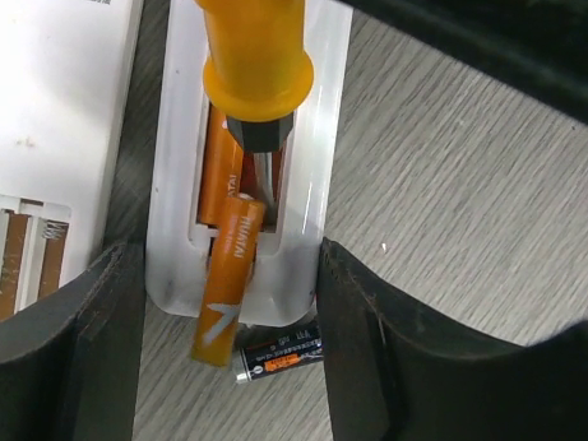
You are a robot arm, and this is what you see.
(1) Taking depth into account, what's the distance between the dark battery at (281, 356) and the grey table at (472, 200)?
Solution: 7.9 centimeters.
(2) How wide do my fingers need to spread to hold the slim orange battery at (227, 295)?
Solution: 1.1 centimeters.
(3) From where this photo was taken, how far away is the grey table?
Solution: 16.1 centimeters.
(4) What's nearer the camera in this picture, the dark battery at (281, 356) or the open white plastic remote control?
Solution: The open white plastic remote control.
